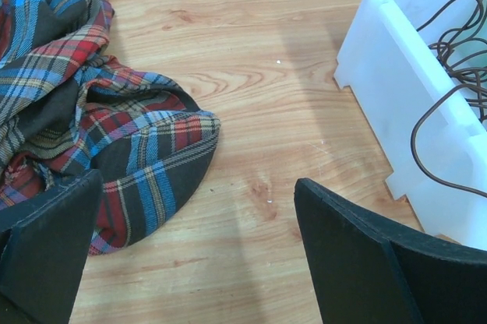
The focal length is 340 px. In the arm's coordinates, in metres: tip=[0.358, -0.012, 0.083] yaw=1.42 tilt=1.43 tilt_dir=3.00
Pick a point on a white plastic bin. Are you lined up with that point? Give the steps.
White plastic bin: at (394, 75)
Spot straight below the gripper: (206, 230)
Error right in the image ≈ 0.112 m
Error up in the image ≈ 0.076 m
Image right, in the arm's axes = (cos(yaw), sin(yaw)) = (cos(1.42), sin(1.42)) = (0.150, 0.989)
Image up, in the arm's axes = (-sin(yaw), cos(yaw)) = (-0.989, 0.150)
Move = error right * image right + error up * image up = 0.112 * (0.150, 0.989) + 0.076 * (-0.989, 0.150) = (-0.058, 0.122) m
Goal = tip + move = (0.358, -0.012) + (-0.058, 0.122) = (0.300, 0.110) m
Distance to move = sqrt((-0.058)^2 + 0.122^2) = 0.135 m
Lined up (within 0.02 m)? 0.135 >= 0.02, so no
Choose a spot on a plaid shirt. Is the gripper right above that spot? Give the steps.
Plaid shirt: at (5, 109)
Spot straight below the gripper: (206, 230)
Error right in the image ≈ -0.101 m
Error up in the image ≈ 0.040 m
Image right, in the arm's axes = (cos(yaw), sin(yaw)) = (cos(1.42), sin(1.42)) = (0.150, 0.989)
Image up, in the arm's axes = (-sin(yaw), cos(yaw)) = (-0.989, 0.150)
Move = error right * image right + error up * image up = -0.101 * (0.150, 0.989) + 0.040 * (-0.989, 0.150) = (-0.055, -0.094) m
Goal = tip + move = (0.358, -0.012) + (-0.055, -0.094) = (0.303, -0.106) m
Distance to move = sqrt((-0.055)^2 + (-0.094)^2) = 0.109 m
Lined up (within 0.02 m)? 0.109 >= 0.02, so no
